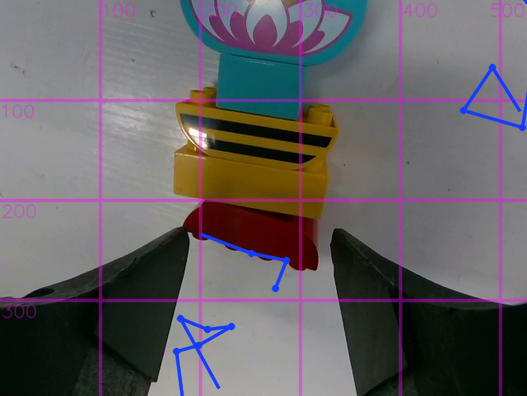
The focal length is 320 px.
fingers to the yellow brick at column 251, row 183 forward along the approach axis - 0.008 meters
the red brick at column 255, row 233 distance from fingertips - 0.009 meters
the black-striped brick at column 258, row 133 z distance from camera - 0.125 meters
